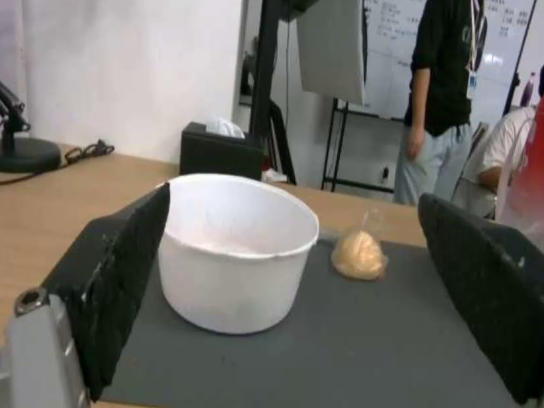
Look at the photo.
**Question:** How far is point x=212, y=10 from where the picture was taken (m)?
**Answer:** About 0.807 m from the camera.

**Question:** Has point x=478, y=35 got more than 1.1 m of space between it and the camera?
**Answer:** Yes

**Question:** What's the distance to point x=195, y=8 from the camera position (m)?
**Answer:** The depth is 0.804 m.

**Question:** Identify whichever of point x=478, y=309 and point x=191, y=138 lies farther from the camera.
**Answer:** point x=191, y=138

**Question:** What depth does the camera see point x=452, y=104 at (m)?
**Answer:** Somewhere near 1.829 m.

